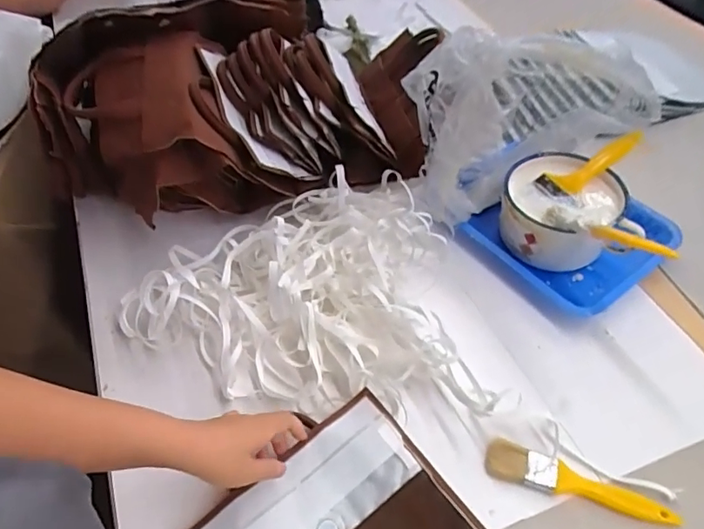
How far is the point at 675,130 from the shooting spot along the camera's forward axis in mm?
897

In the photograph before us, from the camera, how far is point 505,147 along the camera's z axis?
2.559ft

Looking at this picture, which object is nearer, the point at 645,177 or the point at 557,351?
the point at 557,351

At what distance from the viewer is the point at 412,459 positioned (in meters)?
0.526

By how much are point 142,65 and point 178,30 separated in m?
0.099

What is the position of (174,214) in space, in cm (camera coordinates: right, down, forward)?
(-27.1, -7.6, 79.9)

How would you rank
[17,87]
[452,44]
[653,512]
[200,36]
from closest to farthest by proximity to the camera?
[653,512]
[452,44]
[200,36]
[17,87]

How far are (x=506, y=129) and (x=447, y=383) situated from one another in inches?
15.47

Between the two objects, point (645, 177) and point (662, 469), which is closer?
point (662, 469)

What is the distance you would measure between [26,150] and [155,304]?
2.210 feet

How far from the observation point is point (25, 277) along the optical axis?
88.0 cm

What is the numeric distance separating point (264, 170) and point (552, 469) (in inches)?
19.14

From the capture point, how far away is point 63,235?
3.605ft

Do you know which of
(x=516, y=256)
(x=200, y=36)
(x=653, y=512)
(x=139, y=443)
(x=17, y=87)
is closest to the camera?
(x=139, y=443)

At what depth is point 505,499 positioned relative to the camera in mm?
516

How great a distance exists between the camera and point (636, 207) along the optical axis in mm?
705

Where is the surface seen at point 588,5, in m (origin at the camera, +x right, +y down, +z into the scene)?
(0.532, -0.582, 1.183)

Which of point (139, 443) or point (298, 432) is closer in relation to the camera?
point (139, 443)

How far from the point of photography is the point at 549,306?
2.138ft

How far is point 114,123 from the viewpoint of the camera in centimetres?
64.9

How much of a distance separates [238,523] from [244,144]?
45.3cm

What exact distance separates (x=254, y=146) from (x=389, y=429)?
0.413 metres

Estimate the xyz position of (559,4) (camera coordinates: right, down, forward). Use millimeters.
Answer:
(479, -600, 1216)
